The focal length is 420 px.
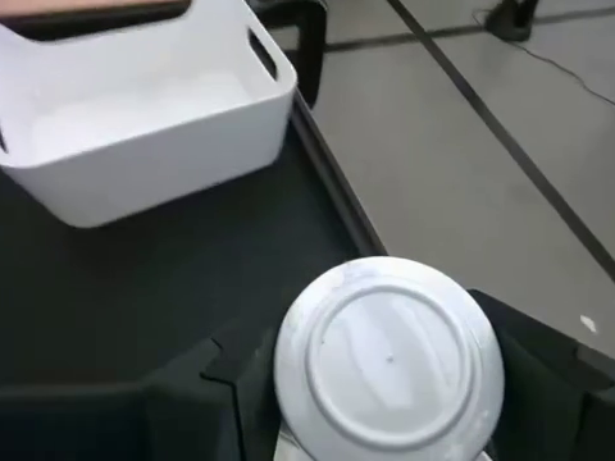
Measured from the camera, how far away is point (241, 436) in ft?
0.207

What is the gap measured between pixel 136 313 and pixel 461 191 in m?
1.352

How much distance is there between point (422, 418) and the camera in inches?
2.83

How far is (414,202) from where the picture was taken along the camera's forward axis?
1401 mm

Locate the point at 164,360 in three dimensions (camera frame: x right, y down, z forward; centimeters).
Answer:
(-9.1, 8.4, 27.5)

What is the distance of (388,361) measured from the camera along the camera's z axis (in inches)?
3.02

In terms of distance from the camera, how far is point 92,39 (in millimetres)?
339

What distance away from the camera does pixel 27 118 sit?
0.356 metres

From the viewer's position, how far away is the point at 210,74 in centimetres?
37.6

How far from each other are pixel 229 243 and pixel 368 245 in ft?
0.344

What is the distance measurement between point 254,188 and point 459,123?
1.496 metres

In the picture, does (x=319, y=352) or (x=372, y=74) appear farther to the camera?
(x=372, y=74)

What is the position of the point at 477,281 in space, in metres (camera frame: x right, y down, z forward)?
(0.533, 0.159, 1.259)

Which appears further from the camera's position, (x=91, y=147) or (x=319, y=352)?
(x=91, y=147)

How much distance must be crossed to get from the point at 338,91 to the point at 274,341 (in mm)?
1697

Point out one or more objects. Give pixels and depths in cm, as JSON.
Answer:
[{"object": "round white lid", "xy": [388, 356], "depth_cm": 7.7}]

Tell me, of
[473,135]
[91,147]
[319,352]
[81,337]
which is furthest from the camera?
[473,135]

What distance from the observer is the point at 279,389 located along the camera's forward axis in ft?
0.259
